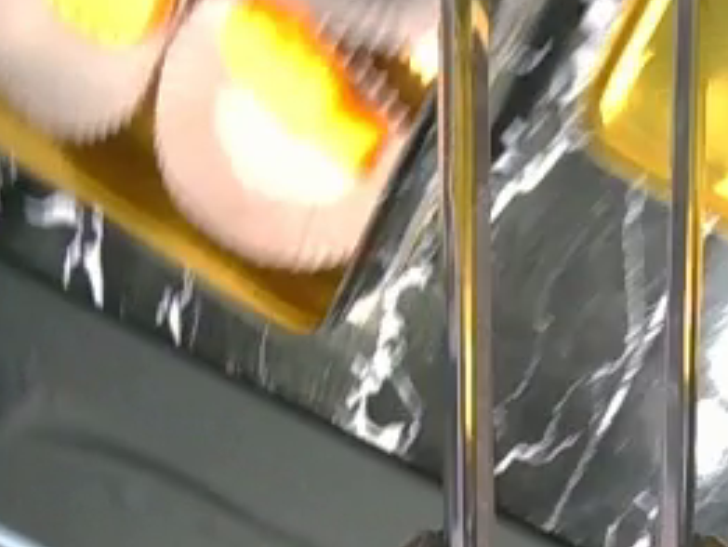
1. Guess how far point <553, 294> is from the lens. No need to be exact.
The depth is 0.36m.
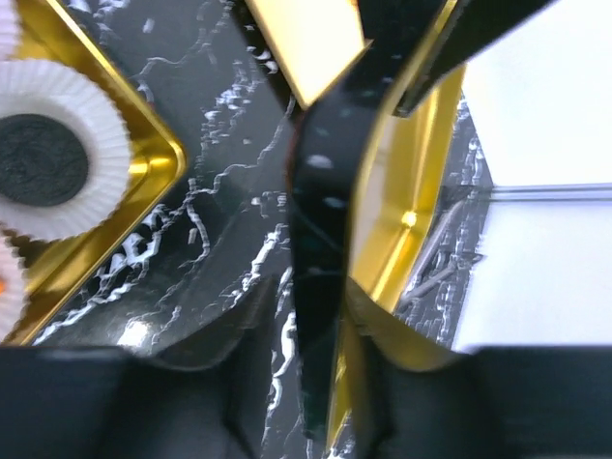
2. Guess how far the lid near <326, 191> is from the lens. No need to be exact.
The depth is 0.10m.
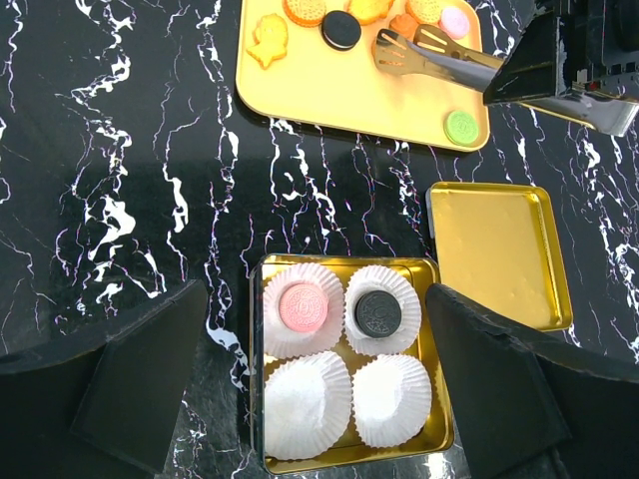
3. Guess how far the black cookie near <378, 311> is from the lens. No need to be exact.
The depth is 0.37m.
